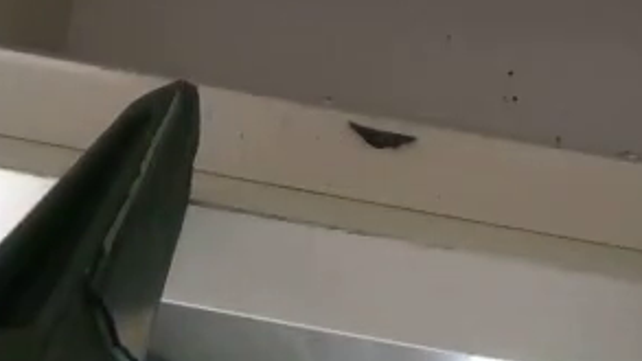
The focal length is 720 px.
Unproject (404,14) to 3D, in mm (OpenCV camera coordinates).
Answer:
(35, -70, 296)

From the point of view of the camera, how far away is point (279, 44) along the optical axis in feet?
0.99

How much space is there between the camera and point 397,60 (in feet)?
0.98

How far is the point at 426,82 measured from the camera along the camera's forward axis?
296 millimetres

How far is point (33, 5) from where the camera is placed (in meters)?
0.28

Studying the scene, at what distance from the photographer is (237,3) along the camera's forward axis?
0.30m

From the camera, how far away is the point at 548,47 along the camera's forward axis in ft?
0.95

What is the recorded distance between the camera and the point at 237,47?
30.4 centimetres

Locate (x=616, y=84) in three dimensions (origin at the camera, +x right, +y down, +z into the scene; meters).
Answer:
(0.123, -0.040, 0.284)

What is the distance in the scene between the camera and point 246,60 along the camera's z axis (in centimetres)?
30.3

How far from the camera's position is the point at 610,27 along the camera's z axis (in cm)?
28.4

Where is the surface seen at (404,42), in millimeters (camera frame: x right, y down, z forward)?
(35, -58, 297)
